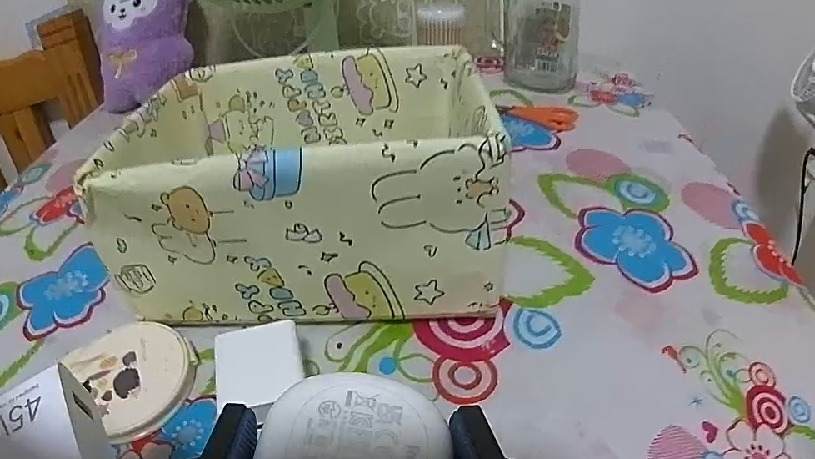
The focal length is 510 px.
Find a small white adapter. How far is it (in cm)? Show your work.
Position in the image: (261, 360)
Edge pixels: (215, 375), (302, 358)
Size in pixels = √((302 − 215)² + (375 − 358)²) = 89 px
Actual size ≈ 3.9 cm
Depth = focal length × actual size ÷ size in pixels = 510 × 3.9 ÷ 89 = 22.3 cm
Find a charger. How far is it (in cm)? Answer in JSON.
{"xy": [23, 451], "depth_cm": 11.2}
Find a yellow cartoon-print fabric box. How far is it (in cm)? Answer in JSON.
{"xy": [298, 184], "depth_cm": 20.0}
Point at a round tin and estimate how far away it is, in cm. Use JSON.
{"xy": [144, 376], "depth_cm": 23.7}
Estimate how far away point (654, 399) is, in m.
0.201
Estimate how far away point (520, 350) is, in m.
0.234
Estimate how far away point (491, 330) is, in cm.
24.6
